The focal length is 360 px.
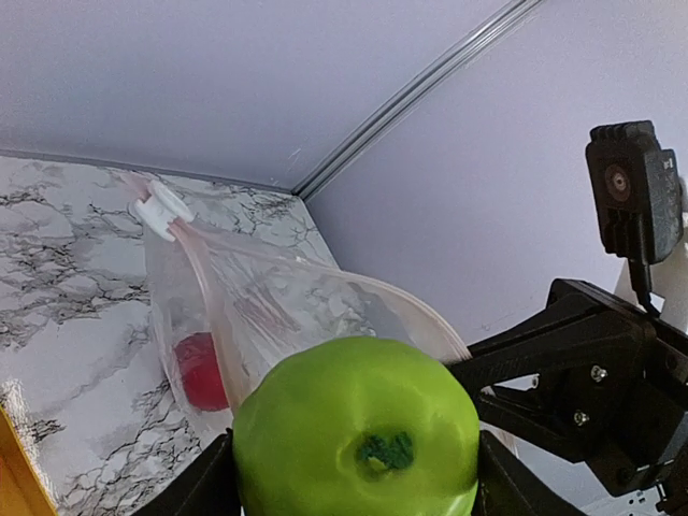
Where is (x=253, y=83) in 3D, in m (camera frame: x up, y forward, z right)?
(0.267, 0.475, -0.143)

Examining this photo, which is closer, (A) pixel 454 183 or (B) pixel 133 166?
(B) pixel 133 166

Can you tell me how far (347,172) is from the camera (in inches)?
29.98

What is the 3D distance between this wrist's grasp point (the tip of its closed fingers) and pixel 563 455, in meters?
0.097

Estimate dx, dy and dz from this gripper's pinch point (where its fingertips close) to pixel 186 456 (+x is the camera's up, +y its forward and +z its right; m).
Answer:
(-0.131, 0.200, -0.160)

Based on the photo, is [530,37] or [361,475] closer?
[361,475]

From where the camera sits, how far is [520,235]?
58.2cm

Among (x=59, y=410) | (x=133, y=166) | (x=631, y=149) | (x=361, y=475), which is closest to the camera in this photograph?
(x=361, y=475)

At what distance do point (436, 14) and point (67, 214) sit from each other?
24.80 inches

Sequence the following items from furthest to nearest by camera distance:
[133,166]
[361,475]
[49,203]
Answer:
1. [133,166]
2. [49,203]
3. [361,475]

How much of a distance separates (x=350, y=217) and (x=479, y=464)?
27.38 inches

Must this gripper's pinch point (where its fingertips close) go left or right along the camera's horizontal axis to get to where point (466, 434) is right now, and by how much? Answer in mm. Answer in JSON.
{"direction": "right", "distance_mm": 27}

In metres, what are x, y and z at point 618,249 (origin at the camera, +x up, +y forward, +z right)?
(0.006, 0.120, 0.109)

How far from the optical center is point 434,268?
66.6 cm

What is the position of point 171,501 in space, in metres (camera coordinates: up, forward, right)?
(-0.049, 0.058, -0.037)

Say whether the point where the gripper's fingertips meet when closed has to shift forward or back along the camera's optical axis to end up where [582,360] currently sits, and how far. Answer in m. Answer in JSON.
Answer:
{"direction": "forward", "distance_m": 0.020}

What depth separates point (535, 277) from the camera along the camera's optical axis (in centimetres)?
56.9

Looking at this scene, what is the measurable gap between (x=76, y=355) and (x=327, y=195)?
61.2 centimetres

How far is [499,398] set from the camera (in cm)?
13.3

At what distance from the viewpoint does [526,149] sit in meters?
0.570

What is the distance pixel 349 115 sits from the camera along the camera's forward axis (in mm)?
663

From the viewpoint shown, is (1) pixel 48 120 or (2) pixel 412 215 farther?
(2) pixel 412 215

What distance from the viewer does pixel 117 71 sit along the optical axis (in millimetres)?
331

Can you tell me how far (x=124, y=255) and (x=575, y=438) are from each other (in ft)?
1.458

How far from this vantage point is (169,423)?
0.302 m

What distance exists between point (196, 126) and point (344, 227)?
0.380 m

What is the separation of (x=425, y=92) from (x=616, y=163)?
629 millimetres
